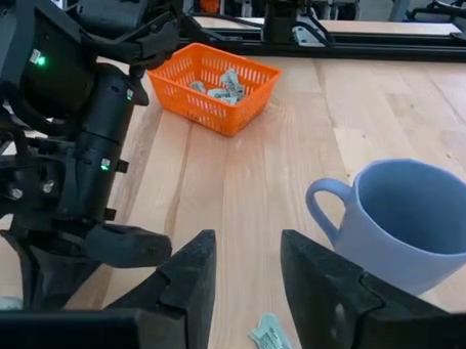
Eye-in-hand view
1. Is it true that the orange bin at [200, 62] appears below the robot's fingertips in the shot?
no
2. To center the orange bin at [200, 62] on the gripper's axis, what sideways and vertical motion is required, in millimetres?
left: 34 millimetres / up: 55 millimetres
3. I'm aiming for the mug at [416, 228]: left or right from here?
right
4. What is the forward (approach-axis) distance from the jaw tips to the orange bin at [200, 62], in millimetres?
approximately 435 millimetres
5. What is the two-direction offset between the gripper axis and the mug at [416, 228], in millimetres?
right: 151 millimetres / down: 69 millimetres
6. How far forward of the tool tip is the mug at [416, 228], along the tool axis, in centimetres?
approximately 14.1 centimetres
